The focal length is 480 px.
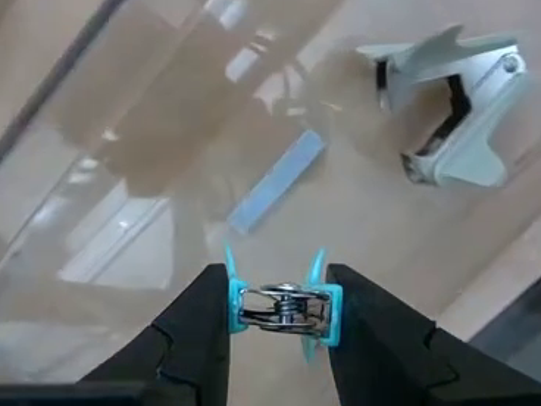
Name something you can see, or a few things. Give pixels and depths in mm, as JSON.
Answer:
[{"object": "white staple remover", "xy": [481, 91], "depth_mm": 153}, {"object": "small teal staple remover", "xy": [281, 306], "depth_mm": 94}]

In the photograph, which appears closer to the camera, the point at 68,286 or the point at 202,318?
the point at 202,318

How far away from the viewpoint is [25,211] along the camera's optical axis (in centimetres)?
16.0

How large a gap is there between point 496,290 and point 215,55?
0.151m

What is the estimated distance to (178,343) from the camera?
0.218 ft

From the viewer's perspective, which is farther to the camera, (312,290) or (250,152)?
(250,152)

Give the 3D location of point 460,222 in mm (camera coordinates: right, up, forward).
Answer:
(74, -8, 194)

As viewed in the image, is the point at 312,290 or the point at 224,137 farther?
the point at 224,137

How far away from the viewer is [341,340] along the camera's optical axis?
0.086 metres

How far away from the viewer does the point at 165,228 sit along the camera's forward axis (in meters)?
0.171

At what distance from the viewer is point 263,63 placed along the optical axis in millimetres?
160

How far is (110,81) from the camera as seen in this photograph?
152 mm

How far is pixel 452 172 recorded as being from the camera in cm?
15.1

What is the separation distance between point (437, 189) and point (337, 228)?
0.134ft

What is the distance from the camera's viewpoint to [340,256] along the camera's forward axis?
18.9cm

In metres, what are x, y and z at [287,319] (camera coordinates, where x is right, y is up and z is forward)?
(0.003, -0.023, 0.094)

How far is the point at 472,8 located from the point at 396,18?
0.089ft

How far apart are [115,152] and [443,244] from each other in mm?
132
